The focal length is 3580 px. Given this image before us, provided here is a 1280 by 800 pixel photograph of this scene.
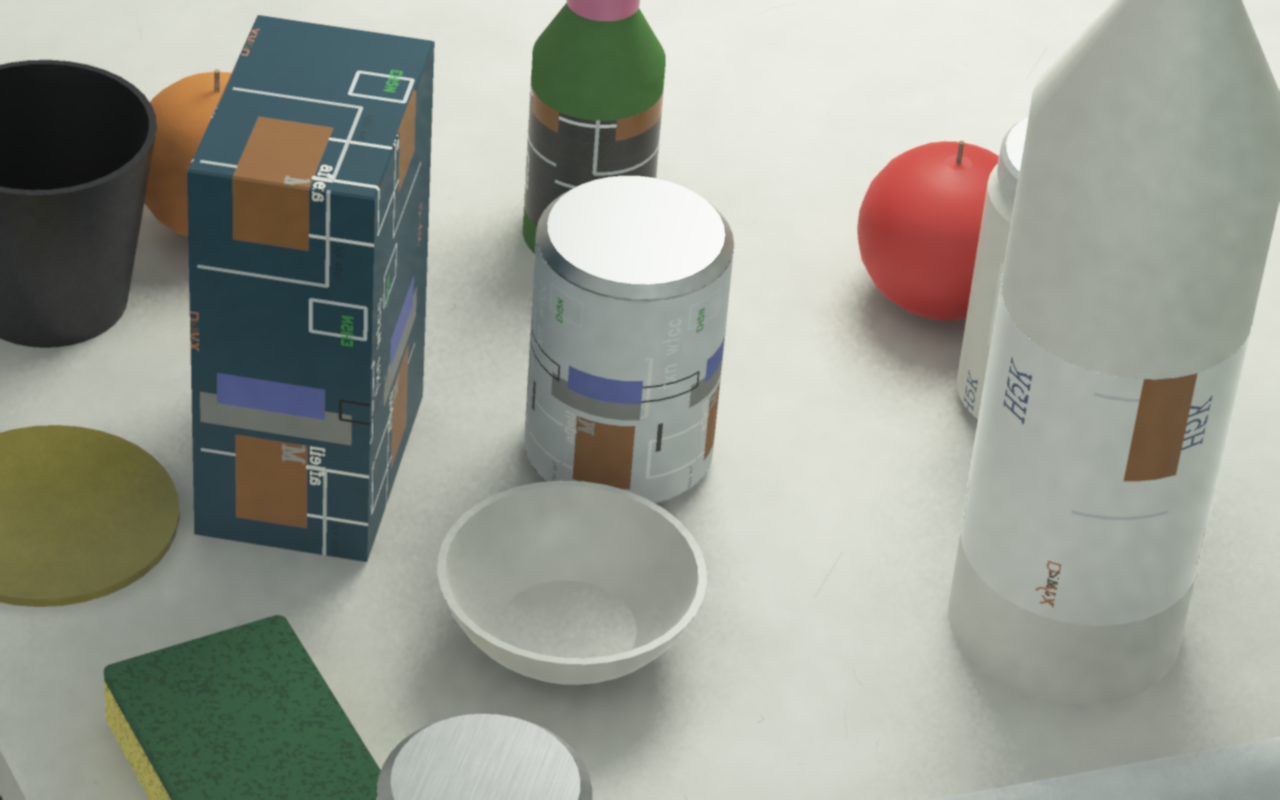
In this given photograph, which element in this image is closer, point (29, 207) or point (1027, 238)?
point (1027, 238)

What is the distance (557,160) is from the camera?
1459mm

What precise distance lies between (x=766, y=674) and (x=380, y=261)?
0.209 m

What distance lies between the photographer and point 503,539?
4.376 ft

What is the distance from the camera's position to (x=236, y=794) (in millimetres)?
1214

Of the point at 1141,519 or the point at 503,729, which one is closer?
the point at 503,729

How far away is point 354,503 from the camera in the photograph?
1.328 m

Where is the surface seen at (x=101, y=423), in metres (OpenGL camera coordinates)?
(-0.210, -0.009, -1.398)

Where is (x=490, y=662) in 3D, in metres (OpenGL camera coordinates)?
(-0.055, -0.096, -1.310)

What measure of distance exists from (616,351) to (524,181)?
9.02 inches

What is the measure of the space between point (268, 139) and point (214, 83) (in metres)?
0.205

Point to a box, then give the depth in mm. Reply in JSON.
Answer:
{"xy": [309, 285], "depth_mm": 1265}

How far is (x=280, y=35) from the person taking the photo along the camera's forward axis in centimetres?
130.8

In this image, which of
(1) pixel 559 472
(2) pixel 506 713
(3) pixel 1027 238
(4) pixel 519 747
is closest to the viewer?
(4) pixel 519 747

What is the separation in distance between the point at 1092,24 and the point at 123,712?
16.05 inches

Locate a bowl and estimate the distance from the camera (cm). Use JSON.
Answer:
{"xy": [571, 580], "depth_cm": 134.0}

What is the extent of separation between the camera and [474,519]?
1.322 m

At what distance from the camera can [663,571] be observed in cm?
132.8

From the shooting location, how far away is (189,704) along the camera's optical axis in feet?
4.087
